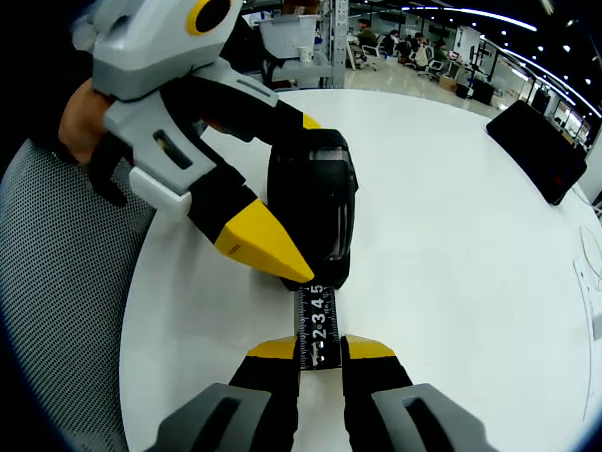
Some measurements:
Operator: How far apart, point to point, are the tape measure seen at (315, 207) and pixel (333, 55)? No need to be exact. Tell me briefly.
Robot: 0.89 m
Operator: please estimate depth for the tape measure seen at (315, 207)
No need to be exact. Tell me briefly.
Robot: Maybe 0.09 m.
Operator: Report the depth value at pixel (265, 311). No need to be exact. Tell me briefly.
Robot: About 0.13 m.
Operator: Between pixel (337, 57) and pixel (303, 321), which is further from where the shot was taken? Tell me briefly.
Robot: Farther: pixel (337, 57)
